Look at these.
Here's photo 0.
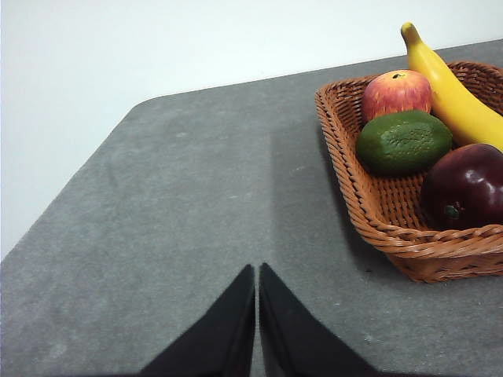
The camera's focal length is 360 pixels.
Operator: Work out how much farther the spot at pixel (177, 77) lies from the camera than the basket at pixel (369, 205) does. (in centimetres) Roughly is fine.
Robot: That's about 48 cm.
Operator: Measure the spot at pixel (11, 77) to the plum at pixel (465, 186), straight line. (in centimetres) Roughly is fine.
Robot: About 81 cm, straight-line.
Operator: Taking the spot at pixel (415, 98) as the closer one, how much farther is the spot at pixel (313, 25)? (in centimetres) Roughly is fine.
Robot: Roughly 31 cm farther from the camera.
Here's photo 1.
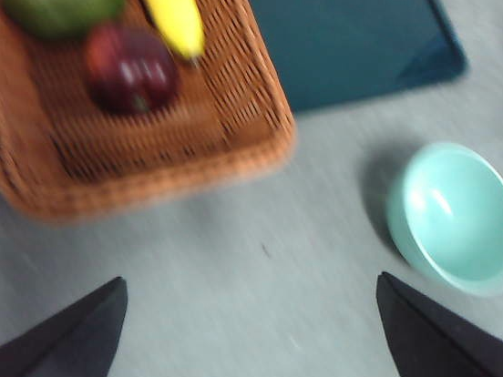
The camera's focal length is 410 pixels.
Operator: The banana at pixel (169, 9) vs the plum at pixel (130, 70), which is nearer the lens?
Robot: the plum
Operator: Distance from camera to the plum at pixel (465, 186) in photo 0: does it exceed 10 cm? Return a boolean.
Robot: true
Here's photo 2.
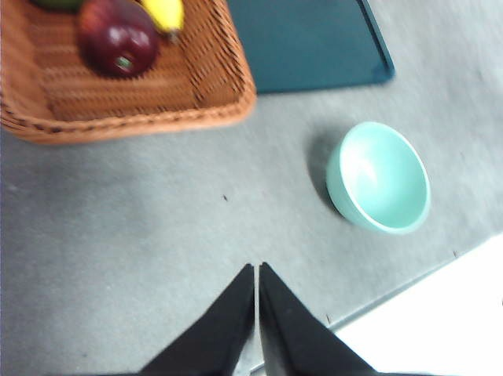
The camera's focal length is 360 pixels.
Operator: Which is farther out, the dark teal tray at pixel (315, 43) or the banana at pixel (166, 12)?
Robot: It would be the dark teal tray.
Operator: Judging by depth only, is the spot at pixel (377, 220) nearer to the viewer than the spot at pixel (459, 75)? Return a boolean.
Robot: true
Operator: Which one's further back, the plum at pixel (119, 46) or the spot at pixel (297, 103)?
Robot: Farther: the spot at pixel (297, 103)
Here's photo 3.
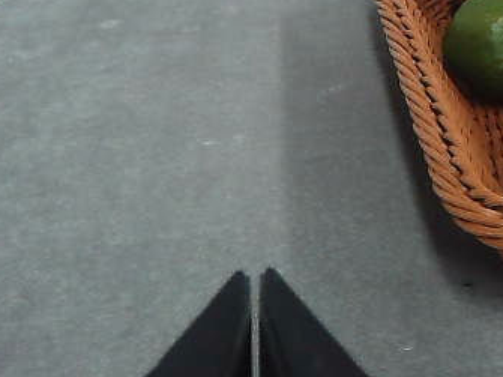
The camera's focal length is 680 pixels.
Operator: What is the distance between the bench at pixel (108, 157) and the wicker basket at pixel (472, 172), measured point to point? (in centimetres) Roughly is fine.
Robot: My estimate is 22 cm.
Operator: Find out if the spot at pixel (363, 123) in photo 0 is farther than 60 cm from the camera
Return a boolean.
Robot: false
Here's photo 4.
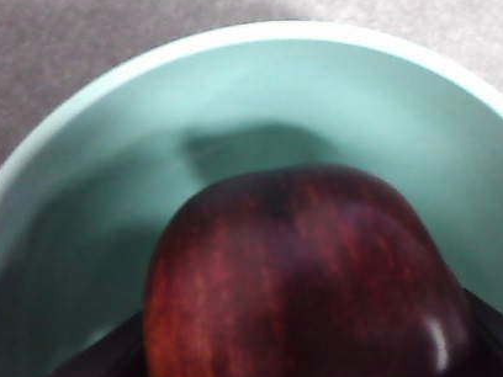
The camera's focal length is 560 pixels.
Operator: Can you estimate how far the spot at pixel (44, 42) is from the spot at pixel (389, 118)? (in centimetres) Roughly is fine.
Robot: 9 cm
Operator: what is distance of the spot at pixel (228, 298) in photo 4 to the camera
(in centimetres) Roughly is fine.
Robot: 9 cm.
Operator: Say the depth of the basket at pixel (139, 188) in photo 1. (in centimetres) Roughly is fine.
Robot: About 26 cm.
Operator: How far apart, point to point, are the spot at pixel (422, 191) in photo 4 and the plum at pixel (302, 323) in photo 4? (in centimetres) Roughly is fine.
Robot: My estimate is 7 cm.
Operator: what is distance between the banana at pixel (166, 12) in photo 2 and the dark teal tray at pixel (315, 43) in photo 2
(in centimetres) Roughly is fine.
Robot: Around 21 cm, point to point.
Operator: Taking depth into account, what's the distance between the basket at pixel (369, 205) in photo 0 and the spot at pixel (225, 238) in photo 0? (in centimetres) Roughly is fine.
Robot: Around 14 cm, point to point.
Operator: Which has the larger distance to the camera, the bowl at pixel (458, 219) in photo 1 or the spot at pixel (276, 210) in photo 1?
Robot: The bowl at pixel (458, 219) in photo 1, it's more distant.
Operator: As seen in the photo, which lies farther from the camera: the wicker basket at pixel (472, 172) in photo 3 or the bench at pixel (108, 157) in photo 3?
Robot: Farther: the bench
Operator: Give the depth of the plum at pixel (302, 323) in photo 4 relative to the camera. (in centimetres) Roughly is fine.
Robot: Somewhere near 8 cm.
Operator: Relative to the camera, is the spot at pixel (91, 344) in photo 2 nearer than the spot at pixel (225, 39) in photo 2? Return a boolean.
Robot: true
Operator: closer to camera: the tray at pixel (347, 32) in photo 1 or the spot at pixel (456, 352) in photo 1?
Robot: That's the spot at pixel (456, 352) in photo 1.
